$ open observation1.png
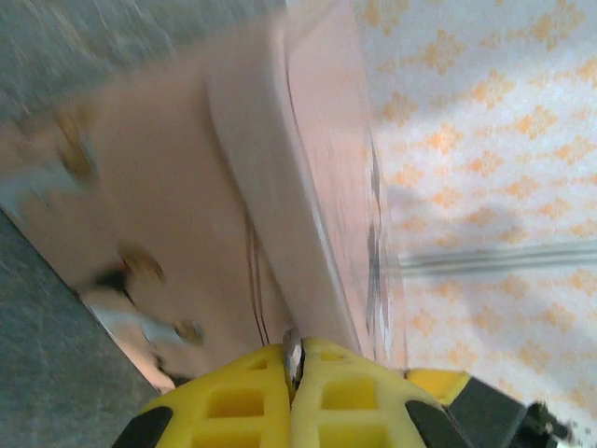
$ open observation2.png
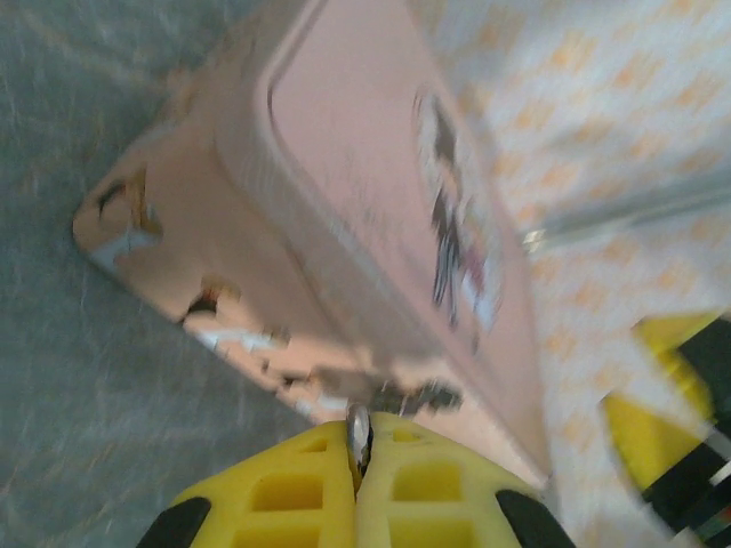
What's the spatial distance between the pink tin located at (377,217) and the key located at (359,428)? approximately 7.0 centimetres
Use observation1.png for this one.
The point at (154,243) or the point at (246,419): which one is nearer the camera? the point at (246,419)
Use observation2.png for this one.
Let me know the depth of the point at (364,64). approximately 15.7 centimetres
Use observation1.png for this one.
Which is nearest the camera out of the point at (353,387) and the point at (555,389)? the point at (353,387)
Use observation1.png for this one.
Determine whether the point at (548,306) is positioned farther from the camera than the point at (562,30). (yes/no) yes
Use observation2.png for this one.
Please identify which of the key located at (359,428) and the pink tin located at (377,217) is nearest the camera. the key
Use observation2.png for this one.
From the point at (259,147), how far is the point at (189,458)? approximately 11.6 centimetres
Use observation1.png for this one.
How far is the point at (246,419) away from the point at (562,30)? approximately 55.0 centimetres
